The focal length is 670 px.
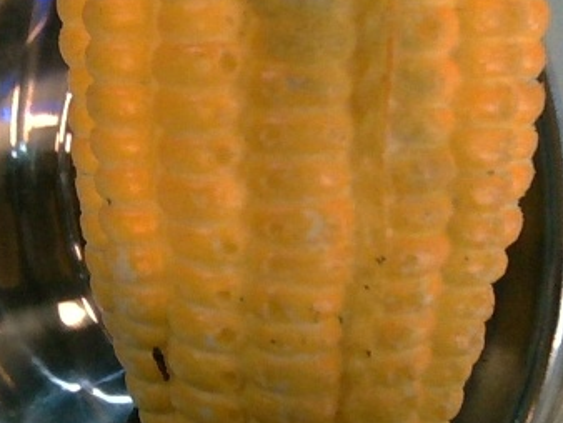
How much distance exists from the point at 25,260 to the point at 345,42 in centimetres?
24.1

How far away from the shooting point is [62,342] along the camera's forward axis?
10.60 inches

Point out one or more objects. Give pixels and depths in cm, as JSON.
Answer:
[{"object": "corn", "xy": [303, 172], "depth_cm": 5.9}]

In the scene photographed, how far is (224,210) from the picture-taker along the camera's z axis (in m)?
0.06

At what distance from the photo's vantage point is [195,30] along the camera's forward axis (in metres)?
0.06

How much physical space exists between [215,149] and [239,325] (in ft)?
0.05

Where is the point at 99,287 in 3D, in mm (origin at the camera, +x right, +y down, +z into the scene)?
(-19, 8, 67)

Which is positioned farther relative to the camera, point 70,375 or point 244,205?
point 70,375

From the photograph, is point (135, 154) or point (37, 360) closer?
point (135, 154)

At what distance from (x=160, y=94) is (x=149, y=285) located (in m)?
0.02

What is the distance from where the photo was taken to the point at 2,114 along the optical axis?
25.0 cm

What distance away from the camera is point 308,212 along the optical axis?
0.06m

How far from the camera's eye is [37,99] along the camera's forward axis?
0.842ft

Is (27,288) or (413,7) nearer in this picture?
(413,7)

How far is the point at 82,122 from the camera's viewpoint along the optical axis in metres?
0.07

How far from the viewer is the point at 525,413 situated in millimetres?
140

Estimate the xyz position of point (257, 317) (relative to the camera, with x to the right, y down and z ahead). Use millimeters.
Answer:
(-2, 10, 61)
